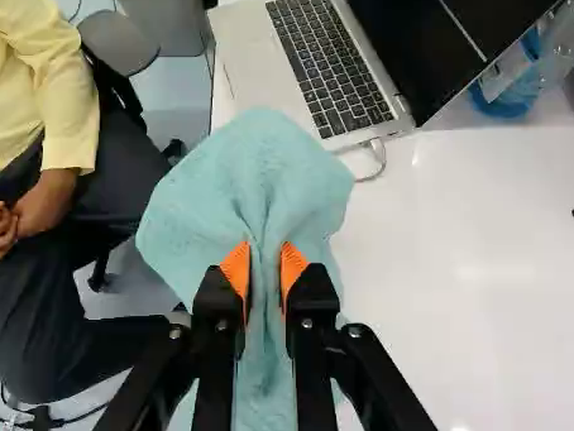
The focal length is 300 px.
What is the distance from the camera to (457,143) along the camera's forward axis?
1.361 ft

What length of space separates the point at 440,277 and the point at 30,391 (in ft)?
2.219

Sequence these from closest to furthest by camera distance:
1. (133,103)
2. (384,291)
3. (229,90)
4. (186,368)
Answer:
1. (186,368)
2. (384,291)
3. (229,90)
4. (133,103)

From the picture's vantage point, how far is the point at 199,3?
1242 mm

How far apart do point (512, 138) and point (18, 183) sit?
0.827m

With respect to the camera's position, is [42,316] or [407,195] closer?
[407,195]

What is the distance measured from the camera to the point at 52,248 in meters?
0.557

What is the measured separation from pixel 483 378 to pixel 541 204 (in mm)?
221

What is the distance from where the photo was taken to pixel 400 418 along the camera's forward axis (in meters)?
0.096

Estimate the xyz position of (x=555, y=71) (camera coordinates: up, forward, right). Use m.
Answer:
(0.159, 0.343, 0.295)

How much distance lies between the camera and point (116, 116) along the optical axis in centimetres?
61.5

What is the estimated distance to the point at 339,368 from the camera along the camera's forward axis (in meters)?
0.122

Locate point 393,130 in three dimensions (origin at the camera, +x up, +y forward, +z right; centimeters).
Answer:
(11.2, 40.4, 14.0)

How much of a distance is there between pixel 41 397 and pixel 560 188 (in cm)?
86.5

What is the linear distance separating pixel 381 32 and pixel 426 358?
0.426 metres

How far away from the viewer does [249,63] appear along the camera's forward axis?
1.439 feet

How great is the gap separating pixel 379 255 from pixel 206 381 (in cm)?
29.3

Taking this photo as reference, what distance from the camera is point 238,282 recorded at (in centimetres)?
14.6

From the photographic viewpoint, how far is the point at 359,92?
0.422m

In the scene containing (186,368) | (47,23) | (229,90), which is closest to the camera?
(186,368)

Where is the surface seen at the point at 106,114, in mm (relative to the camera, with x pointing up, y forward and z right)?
(216, 603, -384)

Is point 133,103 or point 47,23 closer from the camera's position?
point 47,23

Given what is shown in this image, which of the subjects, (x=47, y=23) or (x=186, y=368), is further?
(x=47, y=23)
